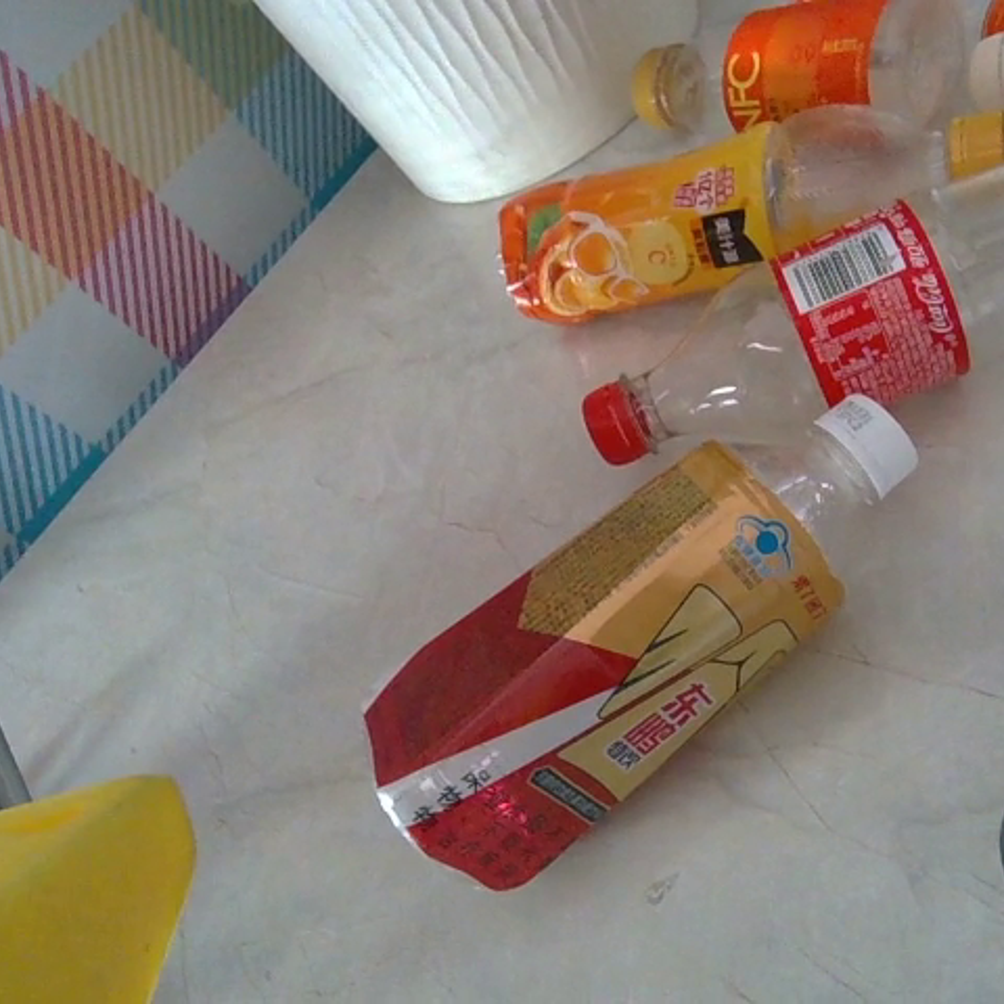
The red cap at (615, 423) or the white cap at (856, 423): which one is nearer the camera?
the white cap

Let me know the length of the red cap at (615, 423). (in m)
0.029 m

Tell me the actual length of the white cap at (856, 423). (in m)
0.029 m

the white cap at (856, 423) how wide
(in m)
0.016 m

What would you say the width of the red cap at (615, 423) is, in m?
0.019 m

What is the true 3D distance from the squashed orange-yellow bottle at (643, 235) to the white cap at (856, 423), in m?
0.136 m

